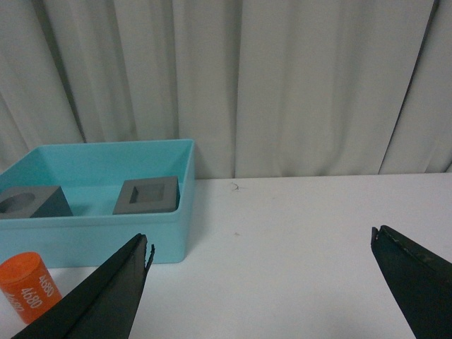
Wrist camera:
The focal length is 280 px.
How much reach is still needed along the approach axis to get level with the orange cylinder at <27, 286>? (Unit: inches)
Counting only the direction the gripper points, the orange cylinder at <27, 286> is ahead of the jaw tips by 5 inches.
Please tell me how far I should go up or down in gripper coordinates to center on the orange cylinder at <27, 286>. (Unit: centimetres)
The TCP, moving up or down in the gripper's frame to center on the orange cylinder at <27, 286>, needs to go 20 centimetres down.
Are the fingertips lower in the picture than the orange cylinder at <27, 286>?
No.
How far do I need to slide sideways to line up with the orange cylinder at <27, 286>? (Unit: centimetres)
Measured sideways from the fingers, the position of the orange cylinder at <27, 286> is 23 centimetres to the left.
